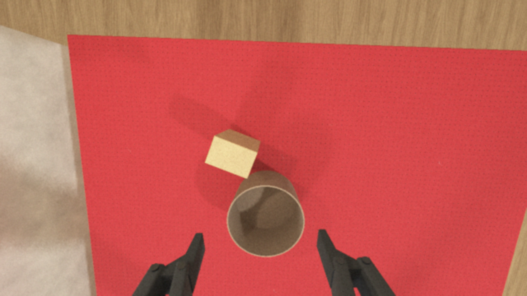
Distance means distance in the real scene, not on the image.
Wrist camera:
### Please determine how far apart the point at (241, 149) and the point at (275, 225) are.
0.220 m.

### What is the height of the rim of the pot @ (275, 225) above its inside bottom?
0.084 m.

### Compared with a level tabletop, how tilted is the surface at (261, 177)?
89°.

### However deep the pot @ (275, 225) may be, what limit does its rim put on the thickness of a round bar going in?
0.126 m.

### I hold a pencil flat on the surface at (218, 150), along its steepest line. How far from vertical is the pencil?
90°.

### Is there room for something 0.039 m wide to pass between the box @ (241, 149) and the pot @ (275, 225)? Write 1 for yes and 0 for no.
0

